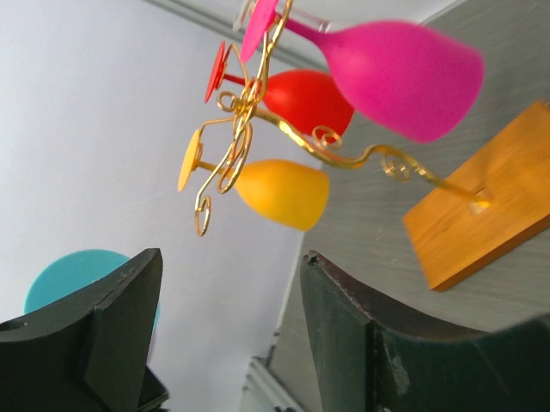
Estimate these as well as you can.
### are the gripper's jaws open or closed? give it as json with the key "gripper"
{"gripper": "open"}

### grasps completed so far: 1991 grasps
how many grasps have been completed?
1991 grasps

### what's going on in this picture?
a dark gripper is near a curly gold stand with a wooden base, which has pink, red and yellow goblets hanging from it.

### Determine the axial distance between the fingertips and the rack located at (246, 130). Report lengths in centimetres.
18.7 centimeters

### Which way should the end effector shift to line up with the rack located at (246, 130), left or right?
Right

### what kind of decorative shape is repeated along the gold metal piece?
curly loops and scrolls

